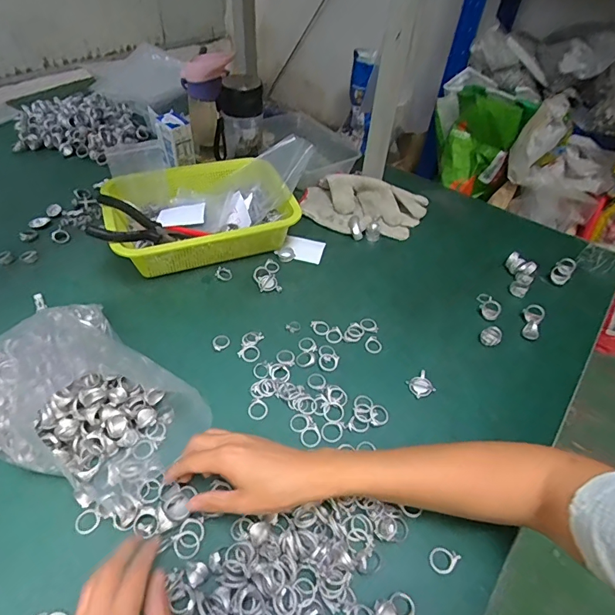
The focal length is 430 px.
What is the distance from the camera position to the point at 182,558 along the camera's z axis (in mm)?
379

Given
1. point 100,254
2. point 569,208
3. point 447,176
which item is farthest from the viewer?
point 447,176

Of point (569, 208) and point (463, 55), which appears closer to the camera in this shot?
point (569, 208)

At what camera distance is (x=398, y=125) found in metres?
2.026

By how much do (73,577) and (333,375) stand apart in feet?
1.033

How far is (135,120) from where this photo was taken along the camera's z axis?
930 millimetres

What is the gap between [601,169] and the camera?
4.868ft

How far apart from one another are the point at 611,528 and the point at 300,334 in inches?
14.53

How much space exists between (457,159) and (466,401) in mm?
1374

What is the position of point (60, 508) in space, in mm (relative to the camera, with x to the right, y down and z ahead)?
(-233, 190, 408)

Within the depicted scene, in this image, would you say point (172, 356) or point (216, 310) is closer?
point (172, 356)

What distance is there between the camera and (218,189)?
72.1 centimetres

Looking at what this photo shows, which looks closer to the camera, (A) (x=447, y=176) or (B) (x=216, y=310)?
(B) (x=216, y=310)

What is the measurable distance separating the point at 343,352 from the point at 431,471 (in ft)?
0.681

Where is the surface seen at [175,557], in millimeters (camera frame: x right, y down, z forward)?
(-117, 220, 381)

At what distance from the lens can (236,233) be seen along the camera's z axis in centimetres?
63.1

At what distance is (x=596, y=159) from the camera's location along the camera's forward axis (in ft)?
4.879

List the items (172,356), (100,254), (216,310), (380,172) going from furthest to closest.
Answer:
(380,172) > (100,254) > (216,310) > (172,356)

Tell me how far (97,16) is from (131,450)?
7.201 feet

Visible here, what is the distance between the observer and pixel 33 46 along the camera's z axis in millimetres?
1822

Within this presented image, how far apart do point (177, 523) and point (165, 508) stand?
1.8 cm

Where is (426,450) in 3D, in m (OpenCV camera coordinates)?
(0.105, 0.125, 0.378)

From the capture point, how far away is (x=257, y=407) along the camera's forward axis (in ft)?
1.603
